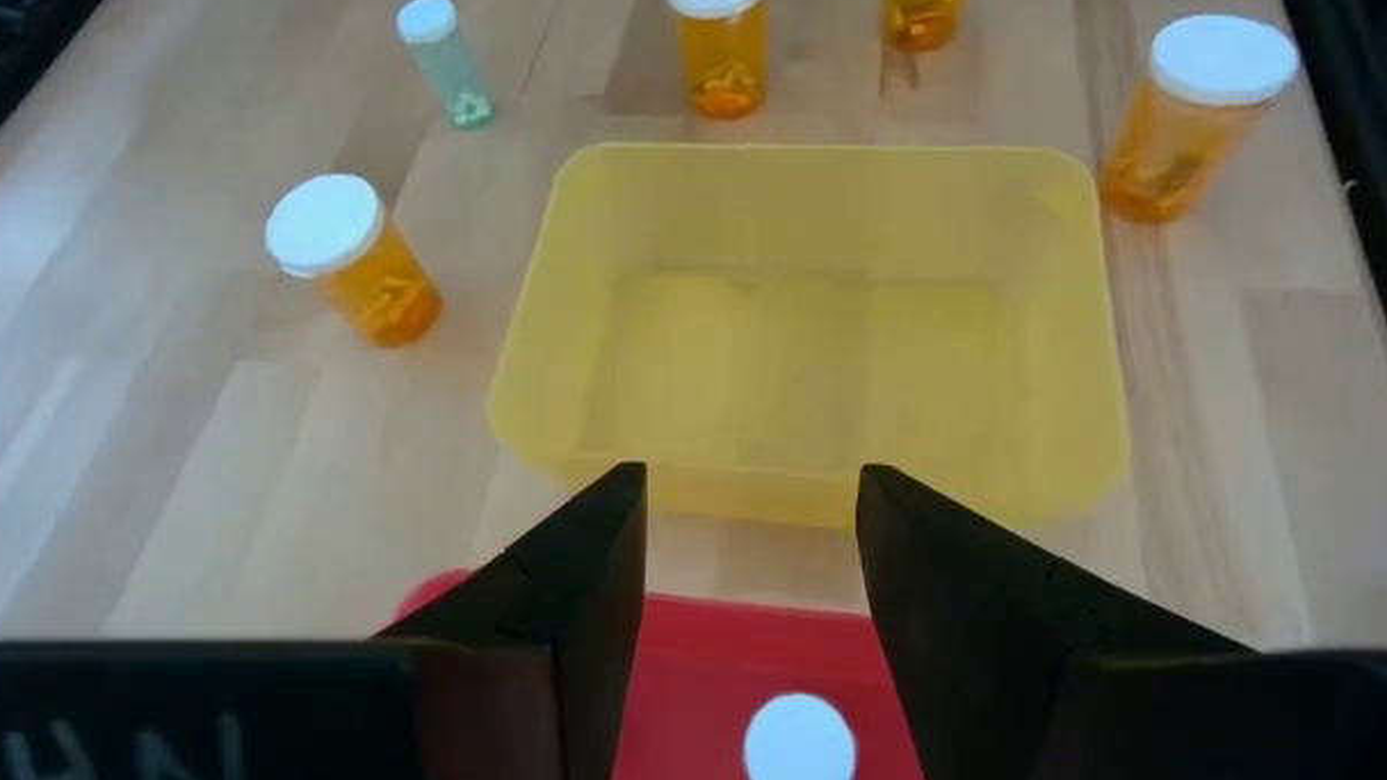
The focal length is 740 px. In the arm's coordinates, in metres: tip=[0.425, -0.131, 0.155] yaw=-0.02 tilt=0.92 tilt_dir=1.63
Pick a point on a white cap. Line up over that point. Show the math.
White cap: pixel (1221, 55)
Going straight down, the gripper lands at: (764, 698)
Offset right in the image ≈ 0.171 m
Offset up in the image ≈ 0.191 m
Image right, in the arm's axes = (cos(yaw), sin(yaw)) = (cos(-0.02), sin(-0.02)) = (1.000, -0.020)
Image up, in the arm's axes = (-sin(yaw), cos(yaw)) = (0.020, 1.000)
Move = offset right * image right + offset up * image up = 0.171 * (1.000, -0.020) + 0.191 * (0.020, 1.000) = (0.175, 0.188) m
Target = tip + move = (0.425, -0.131) + (0.175, 0.188) = (0.600, 0.057) m
Length of the move = sqrt(0.175^2 + 0.188^2) = 0.257 m
Lined up already (within 0.02 m)? 0.257 >= 0.02, so no
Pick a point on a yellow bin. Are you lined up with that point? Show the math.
Yellow bin: pixel (810, 309)
Going straight down, the gripper lands at: (764, 698)
Offset right in the image ≈ 0.028 m
Offset up in the image ≈ 0.150 m
Image right, in the arm's axes = (cos(yaw), sin(yaw)) = (cos(-0.02), sin(-0.02)) = (1.000, -0.020)
Image up, in the arm's axes = (-sin(yaw), cos(yaw)) = (0.020, 1.000)
Move = offset right * image right + offset up * image up = 0.028 * (1.000, -0.020) + 0.150 * (0.020, 1.000) = (0.031, 0.149) m
Target = tip + move = (0.425, -0.131) + (0.031, 0.149) = (0.456, 0.018) m
Length of the move = sqrt(0.031^2 + 0.149^2) = 0.152 m
Lined up (within 0.02 m)? 0.152 >= 0.02, so no
